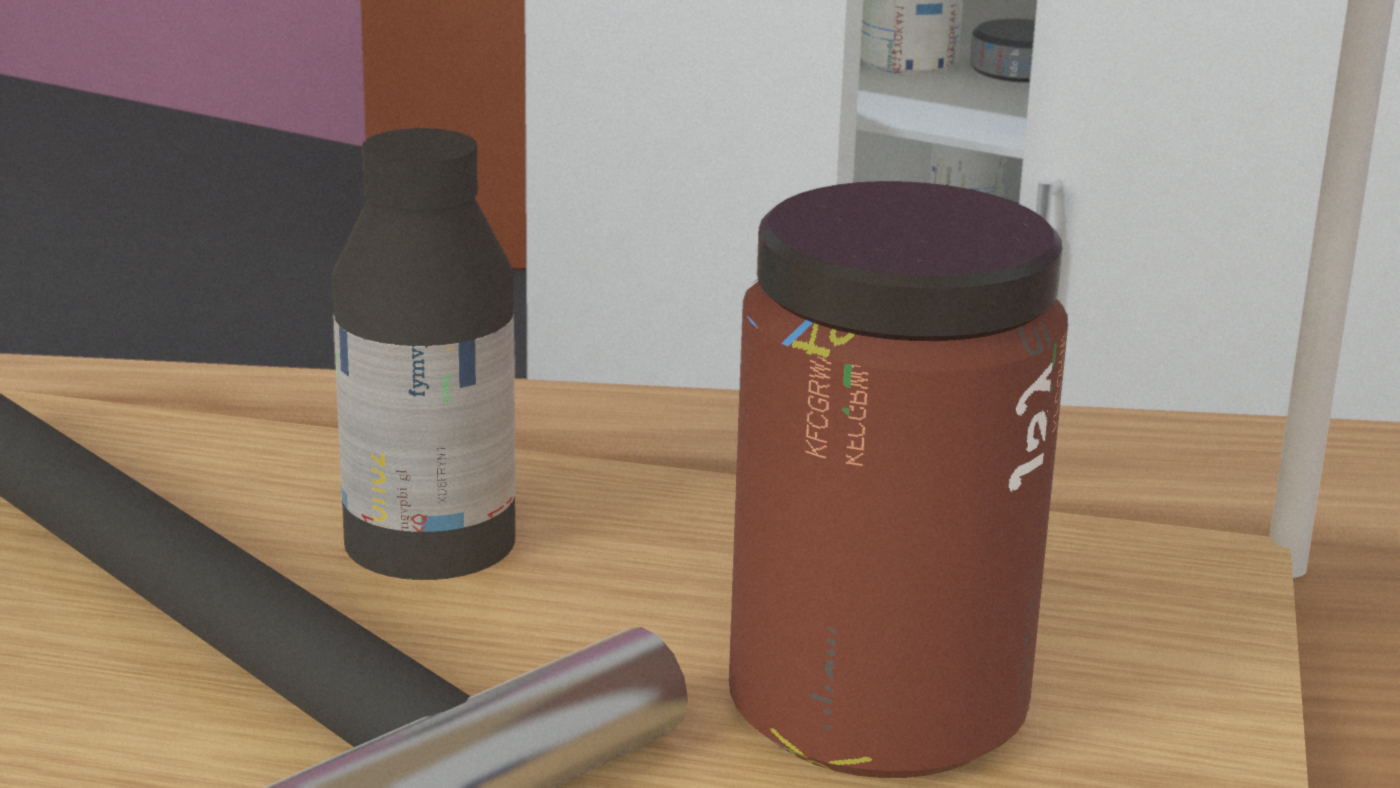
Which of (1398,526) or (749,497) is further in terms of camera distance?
(1398,526)

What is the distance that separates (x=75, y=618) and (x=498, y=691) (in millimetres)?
142

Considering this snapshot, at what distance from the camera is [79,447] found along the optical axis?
61.9 cm

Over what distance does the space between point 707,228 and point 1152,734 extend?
112.4 centimetres

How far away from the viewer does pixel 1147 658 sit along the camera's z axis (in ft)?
1.89

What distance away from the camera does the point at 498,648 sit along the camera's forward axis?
0.57 meters

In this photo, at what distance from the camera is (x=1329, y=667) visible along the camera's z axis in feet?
1.95

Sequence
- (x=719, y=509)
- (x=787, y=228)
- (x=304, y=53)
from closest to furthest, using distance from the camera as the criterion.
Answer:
1. (x=787, y=228)
2. (x=719, y=509)
3. (x=304, y=53)

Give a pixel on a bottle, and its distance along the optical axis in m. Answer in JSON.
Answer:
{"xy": [425, 365], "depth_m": 0.578}

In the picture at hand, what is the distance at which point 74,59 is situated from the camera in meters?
3.41

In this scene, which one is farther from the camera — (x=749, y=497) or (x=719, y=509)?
(x=719, y=509)

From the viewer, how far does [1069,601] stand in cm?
60.2

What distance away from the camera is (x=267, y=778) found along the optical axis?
51.4cm

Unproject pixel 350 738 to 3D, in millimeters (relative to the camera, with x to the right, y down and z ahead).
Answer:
(-81, 80, 512)

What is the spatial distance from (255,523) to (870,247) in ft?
0.76

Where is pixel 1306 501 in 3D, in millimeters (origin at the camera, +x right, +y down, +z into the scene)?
(173, 31, 629)

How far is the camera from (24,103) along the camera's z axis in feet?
11.01

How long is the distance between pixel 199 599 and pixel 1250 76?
1145 millimetres
